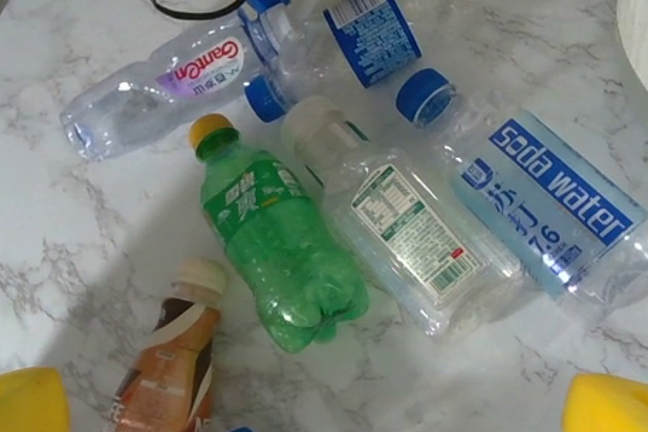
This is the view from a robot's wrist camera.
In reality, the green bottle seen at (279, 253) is 57mm wide.
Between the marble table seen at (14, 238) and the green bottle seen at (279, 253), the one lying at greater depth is the marble table.
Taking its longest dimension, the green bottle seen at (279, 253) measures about 160mm.
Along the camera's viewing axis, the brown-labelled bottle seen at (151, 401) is 305mm out.
